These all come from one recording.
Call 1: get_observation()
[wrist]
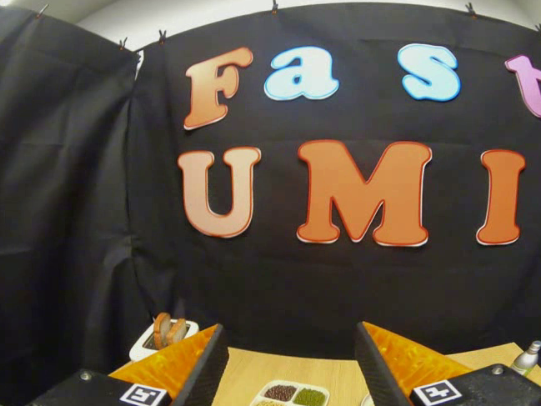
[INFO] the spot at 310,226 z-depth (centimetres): 76.9
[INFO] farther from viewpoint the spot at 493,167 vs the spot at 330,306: spot at 330,306
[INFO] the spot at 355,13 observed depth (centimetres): 67.5
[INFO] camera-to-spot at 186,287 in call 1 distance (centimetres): 99.1
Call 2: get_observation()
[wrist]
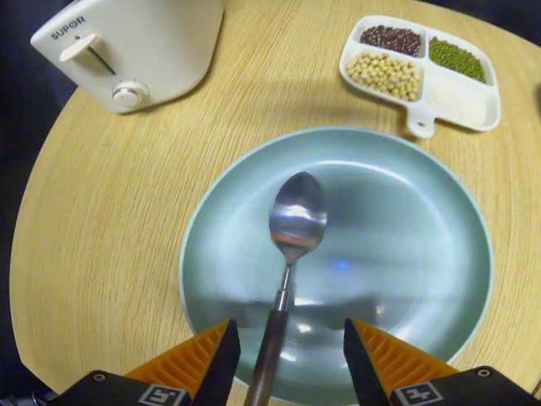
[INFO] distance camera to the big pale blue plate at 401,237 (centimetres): 17.7
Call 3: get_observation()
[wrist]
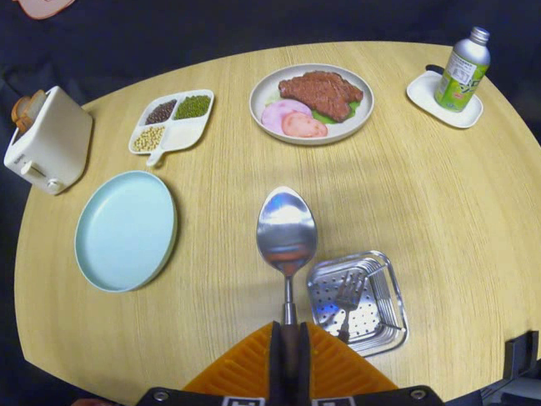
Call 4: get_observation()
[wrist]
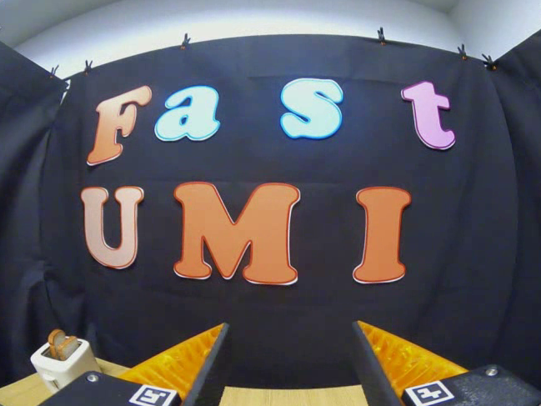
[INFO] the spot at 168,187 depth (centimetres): 80.2
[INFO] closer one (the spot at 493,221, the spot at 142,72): spot at 493,221
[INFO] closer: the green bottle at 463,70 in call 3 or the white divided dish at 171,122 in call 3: green bottle
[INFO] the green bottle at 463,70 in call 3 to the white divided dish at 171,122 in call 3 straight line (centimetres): 52.0
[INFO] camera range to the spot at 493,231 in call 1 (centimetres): 58.9
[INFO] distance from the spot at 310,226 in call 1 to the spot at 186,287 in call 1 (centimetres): 58.2
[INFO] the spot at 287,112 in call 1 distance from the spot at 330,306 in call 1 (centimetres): 68.7
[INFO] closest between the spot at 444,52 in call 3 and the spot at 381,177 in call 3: spot at 381,177 in call 3
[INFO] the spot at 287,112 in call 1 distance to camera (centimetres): 77.0
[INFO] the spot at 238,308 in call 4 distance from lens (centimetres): 75.3
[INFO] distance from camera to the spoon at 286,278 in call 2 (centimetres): 17.6
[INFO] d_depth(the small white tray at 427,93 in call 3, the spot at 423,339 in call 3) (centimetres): 15.7
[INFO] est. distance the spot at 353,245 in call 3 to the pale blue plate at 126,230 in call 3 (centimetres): 34.7
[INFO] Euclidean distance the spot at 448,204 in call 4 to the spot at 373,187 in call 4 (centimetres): 25.8
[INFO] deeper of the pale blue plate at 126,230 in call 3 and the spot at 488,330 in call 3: pale blue plate at 126,230 in call 3
